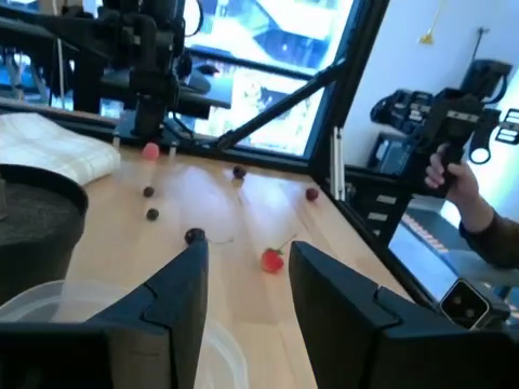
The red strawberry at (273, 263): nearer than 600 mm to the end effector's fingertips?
yes
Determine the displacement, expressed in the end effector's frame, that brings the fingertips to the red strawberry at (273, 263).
50 mm to the right; 152 mm down; 256 mm forward
